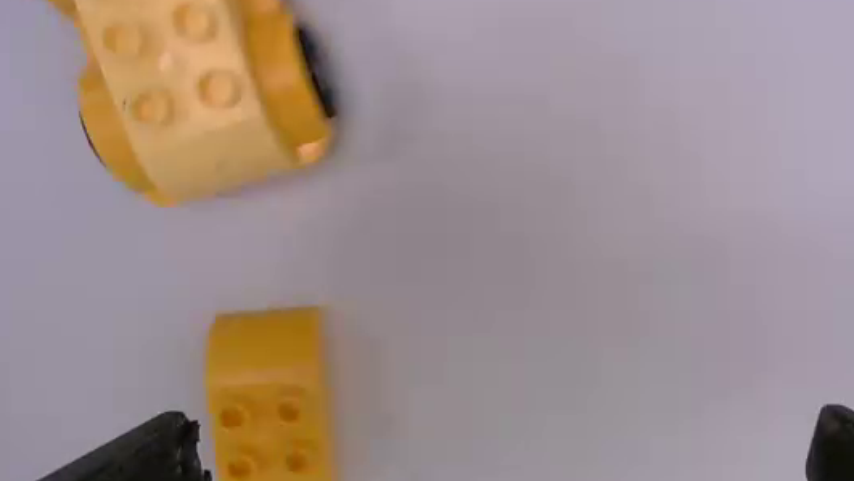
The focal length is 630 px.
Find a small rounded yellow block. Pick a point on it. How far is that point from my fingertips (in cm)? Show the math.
Where the fingertips would meet: at (505, 446), depth ≈ 9.5 cm
Small rounded yellow block: at (264, 361), depth ≈ 16.8 cm
Ahead = object depth - fingertip depth = 16.8 - 9.5 = 7.3 cm
Right of the fingertips ≈ -6.4 cm
Down from the fingertips ≈ 0.4 cm
Total distance = sqrt(ahead^2 + right^2 + down^2) = sqrt(7.3^2 + (-6.4)^2 + 0.4^2) = 9.7 cm
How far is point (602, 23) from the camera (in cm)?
18.2
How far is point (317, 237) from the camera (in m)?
0.184
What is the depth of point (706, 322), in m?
0.205
